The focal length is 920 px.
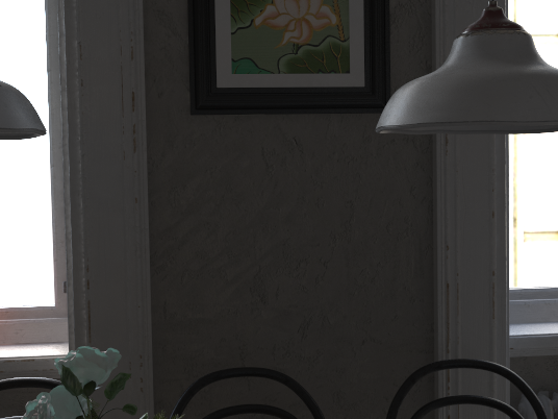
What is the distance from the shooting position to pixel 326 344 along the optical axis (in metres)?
2.42

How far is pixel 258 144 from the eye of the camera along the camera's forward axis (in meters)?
2.38

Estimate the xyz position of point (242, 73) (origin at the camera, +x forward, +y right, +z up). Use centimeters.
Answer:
(236, -9, 35)

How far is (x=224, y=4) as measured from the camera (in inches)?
92.3

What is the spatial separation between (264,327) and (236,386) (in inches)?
6.6

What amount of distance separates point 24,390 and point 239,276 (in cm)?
70

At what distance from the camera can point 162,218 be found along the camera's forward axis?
2.35 m

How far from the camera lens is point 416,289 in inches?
96.3

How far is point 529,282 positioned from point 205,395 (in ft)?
15.4

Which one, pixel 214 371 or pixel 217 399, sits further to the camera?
pixel 217 399

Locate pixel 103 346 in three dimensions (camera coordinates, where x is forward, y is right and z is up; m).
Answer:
(2.32, -0.44, -0.35)

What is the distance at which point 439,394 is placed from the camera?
2.43 meters

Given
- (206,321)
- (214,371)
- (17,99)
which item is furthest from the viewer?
(206,321)

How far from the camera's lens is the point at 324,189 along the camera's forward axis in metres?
2.40

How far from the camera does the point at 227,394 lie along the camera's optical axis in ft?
7.85

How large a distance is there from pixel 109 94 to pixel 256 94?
1.21 ft

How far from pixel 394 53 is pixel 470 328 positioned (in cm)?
75

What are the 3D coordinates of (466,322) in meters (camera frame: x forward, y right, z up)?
(2.44, 0.50, -0.30)

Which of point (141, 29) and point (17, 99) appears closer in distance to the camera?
point (17, 99)

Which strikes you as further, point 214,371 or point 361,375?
point 361,375

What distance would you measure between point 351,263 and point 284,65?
21.4 inches

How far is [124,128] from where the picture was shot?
230 centimetres

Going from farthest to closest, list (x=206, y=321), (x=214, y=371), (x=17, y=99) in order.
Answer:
1. (x=206, y=321)
2. (x=214, y=371)
3. (x=17, y=99)
